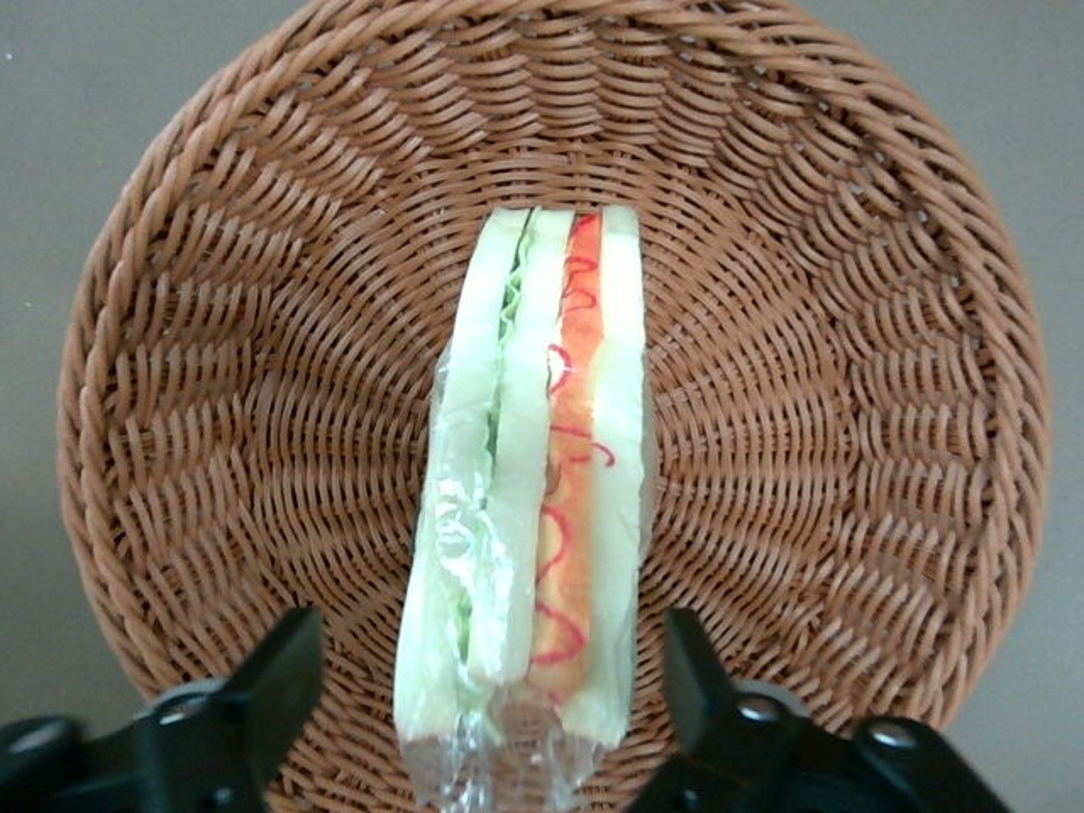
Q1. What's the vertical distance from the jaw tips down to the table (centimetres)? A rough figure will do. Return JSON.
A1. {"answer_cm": 9}

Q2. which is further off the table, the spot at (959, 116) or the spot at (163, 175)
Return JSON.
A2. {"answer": "spot at (163, 175)"}

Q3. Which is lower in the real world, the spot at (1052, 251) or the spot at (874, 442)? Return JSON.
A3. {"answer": "spot at (1052, 251)"}

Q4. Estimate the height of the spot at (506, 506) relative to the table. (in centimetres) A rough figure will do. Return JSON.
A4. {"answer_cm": 11}

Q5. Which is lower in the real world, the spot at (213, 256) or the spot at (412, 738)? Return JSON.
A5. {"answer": "spot at (213, 256)"}

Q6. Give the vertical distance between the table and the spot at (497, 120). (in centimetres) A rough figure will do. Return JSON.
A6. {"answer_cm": 2}

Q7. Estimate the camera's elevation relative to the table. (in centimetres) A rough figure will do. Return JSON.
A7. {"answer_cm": 24}

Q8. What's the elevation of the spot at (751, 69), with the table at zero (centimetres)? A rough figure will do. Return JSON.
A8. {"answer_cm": 5}

